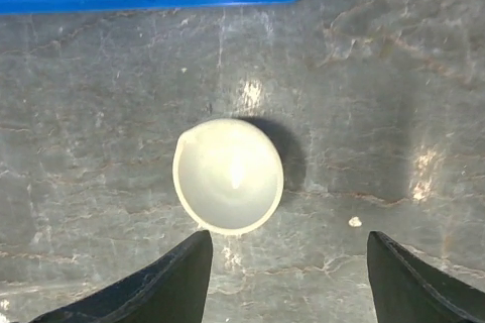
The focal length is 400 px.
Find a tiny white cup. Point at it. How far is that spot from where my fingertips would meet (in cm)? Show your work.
Where the fingertips would meet: at (289, 240), depth ≈ 14.9 cm
Tiny white cup: at (228, 169), depth ≈ 22.7 cm
Ahead = object depth − fingertip depth = 22.7 − 14.9 = 7.8 cm
Right of the fingertips ≈ -3.6 cm
Down from the fingertips ≈ -3.0 cm
Total distance = √(ahead² + right² + down²) = √(7.8² + (-3.6)² + (-3.0)²) = 9.1 cm
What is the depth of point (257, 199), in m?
0.221
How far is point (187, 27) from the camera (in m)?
0.229
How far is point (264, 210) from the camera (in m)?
0.218
